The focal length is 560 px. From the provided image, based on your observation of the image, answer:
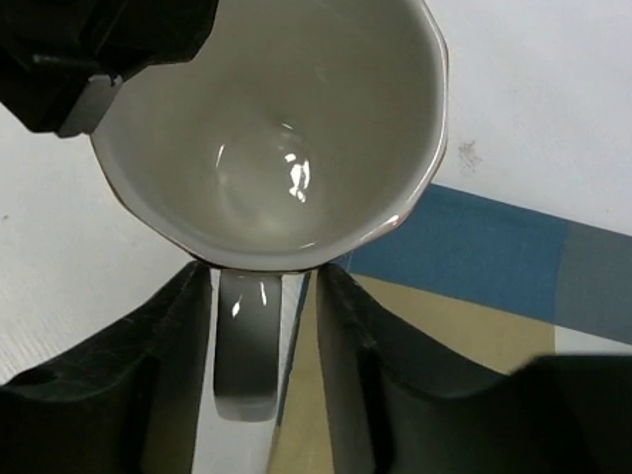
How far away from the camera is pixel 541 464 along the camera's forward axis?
0.123 feet

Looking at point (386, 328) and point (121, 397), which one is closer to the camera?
point (121, 397)

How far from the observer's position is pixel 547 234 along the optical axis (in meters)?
0.35

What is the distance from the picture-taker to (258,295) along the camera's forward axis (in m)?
0.13

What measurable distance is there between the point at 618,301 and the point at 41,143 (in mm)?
351

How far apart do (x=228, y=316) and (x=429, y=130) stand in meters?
0.06

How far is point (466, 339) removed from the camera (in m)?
0.33

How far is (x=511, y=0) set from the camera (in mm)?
380

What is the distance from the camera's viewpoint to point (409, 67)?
0.452 ft

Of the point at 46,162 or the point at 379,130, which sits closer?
the point at 379,130

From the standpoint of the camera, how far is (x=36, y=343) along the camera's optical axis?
0.29 m

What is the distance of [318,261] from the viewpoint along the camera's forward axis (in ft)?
0.41

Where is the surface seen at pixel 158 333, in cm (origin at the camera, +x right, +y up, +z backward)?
(-2.6, -1.6, -9.3)

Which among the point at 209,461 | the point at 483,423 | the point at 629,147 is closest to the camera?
the point at 483,423

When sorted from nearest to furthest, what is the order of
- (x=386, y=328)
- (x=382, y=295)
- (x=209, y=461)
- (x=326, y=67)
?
(x=386, y=328), (x=326, y=67), (x=209, y=461), (x=382, y=295)

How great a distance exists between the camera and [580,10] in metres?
0.39

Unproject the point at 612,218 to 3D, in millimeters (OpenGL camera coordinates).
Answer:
(185, 12, -368)

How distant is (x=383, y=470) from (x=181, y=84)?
10.1 centimetres

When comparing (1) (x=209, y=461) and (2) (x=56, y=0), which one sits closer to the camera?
(2) (x=56, y=0)

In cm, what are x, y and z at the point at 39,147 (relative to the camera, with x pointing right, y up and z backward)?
(-15.6, 5.0, -30.0)

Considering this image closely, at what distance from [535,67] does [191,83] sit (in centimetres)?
30.4

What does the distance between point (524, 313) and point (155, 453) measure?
0.30 meters
